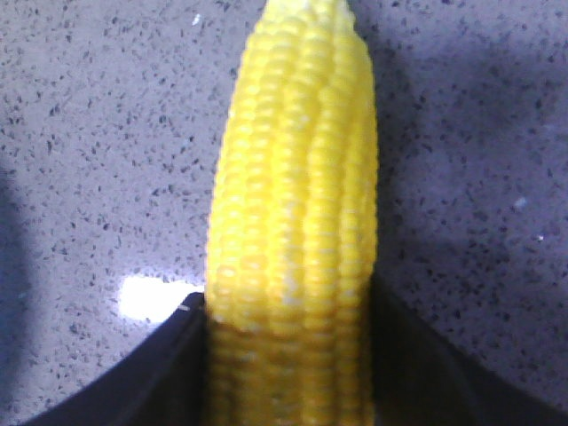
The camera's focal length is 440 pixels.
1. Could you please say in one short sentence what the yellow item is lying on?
The yellow item is lying on a speckled greyish surface.
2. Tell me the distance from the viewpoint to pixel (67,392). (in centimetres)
15.9 cm
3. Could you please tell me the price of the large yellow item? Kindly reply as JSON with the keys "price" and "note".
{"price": null, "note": "Sorry, I can't tell the price from this photo."}
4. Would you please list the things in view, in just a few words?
Yellow corn cob, speckled surface, dark gripper fingers.
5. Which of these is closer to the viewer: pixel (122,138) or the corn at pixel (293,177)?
The corn at pixel (293,177)
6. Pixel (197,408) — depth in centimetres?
6.6 cm
